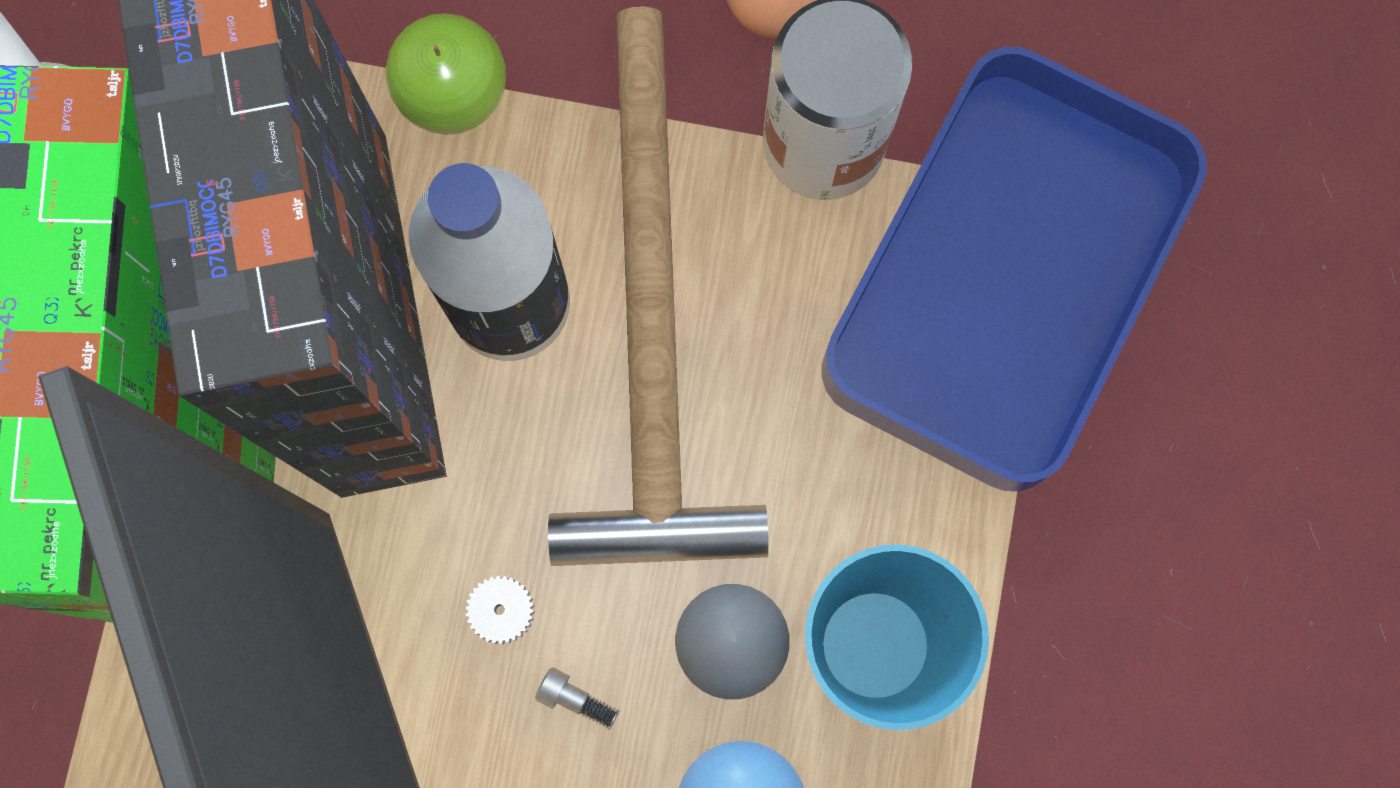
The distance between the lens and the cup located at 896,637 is 35.0 inches.
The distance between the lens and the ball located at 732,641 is 32.9 inches.
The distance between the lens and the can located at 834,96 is 32.2 inches.
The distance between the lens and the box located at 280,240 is 24.8 inches.
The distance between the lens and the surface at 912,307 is 36.3 inches.
